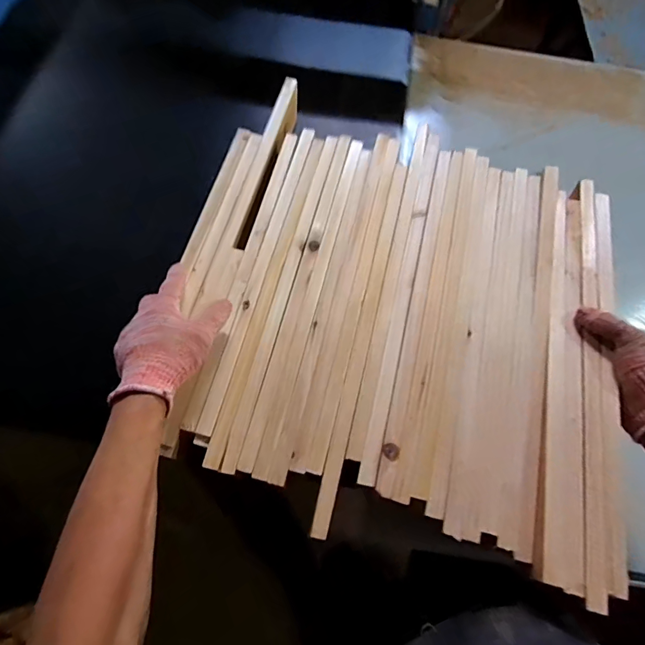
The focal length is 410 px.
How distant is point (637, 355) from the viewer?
0.449 metres

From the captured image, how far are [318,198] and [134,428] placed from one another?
1.244 ft

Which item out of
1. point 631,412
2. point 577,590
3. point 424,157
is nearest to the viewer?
point 577,590

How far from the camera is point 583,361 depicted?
477 millimetres

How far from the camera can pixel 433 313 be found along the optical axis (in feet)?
1.674

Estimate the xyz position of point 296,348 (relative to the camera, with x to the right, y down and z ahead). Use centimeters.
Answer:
(-3.2, 3.2, 49.7)

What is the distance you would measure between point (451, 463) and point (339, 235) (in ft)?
1.029

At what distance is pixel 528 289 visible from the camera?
520mm

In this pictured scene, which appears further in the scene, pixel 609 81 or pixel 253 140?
pixel 609 81

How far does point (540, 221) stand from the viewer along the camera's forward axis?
55.6 centimetres

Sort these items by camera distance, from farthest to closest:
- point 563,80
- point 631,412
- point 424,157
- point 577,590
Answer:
point 563,80
point 424,157
point 631,412
point 577,590

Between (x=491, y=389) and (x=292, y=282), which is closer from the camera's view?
(x=491, y=389)

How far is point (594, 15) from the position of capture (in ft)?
4.149

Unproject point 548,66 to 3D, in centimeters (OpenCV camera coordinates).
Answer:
(41.8, -47.3, 76.4)

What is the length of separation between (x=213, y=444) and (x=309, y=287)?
21.9cm

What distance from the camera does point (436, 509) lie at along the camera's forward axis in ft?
1.392

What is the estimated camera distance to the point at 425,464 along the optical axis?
44.4 centimetres

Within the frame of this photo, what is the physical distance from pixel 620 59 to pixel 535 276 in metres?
1.156

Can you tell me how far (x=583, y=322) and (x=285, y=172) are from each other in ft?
1.434

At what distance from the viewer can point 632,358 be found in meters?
0.452

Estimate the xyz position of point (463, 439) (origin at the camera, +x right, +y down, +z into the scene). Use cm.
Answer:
(15.6, 13.0, 45.5)

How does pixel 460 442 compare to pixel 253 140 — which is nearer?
pixel 460 442

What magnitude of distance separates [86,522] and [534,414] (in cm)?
44.7
